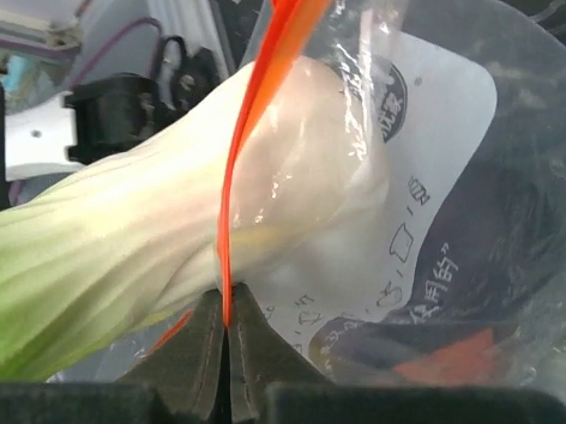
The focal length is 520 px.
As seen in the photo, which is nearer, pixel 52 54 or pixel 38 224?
pixel 38 224

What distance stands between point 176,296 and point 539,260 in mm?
268

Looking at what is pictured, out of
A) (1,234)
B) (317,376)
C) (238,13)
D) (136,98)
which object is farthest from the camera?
(238,13)

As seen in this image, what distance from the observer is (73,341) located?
0.384 ft

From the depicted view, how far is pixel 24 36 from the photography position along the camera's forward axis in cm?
70.7

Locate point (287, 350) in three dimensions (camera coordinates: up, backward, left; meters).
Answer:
(-0.025, -0.095, -0.001)

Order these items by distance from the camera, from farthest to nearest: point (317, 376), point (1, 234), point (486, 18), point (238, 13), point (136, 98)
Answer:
point (238, 13) > point (136, 98) > point (486, 18) > point (1, 234) > point (317, 376)

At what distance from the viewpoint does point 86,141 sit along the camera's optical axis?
0.417m

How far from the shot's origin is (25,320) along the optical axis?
0.108 meters

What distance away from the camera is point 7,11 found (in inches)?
27.55

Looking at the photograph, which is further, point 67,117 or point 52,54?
point 52,54

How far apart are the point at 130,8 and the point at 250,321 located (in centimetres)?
63.4

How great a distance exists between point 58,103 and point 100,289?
14.01 inches

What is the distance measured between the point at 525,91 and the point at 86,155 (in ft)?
1.053

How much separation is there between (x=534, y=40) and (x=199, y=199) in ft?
0.930

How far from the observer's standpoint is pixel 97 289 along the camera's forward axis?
4.66 inches

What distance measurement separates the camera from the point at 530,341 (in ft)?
1.087

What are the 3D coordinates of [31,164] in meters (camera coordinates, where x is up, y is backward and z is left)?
(0.041, -0.429, 0.216)

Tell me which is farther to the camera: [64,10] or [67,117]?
[64,10]

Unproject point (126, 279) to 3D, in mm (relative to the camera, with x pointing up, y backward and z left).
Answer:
(-16, -123, 38)

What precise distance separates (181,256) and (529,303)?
0.271m

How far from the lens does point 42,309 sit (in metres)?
0.110

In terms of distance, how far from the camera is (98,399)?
0.032 m
